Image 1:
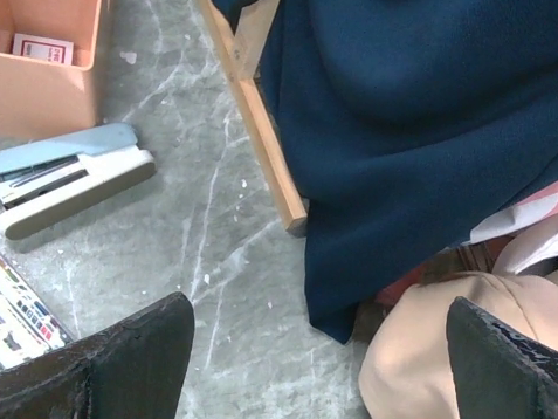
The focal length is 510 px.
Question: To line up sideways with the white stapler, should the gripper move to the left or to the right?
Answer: left

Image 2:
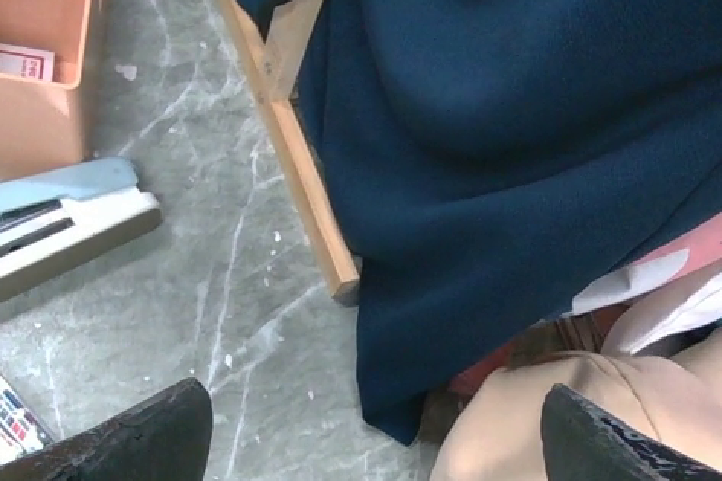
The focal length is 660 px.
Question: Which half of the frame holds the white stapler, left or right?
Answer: left

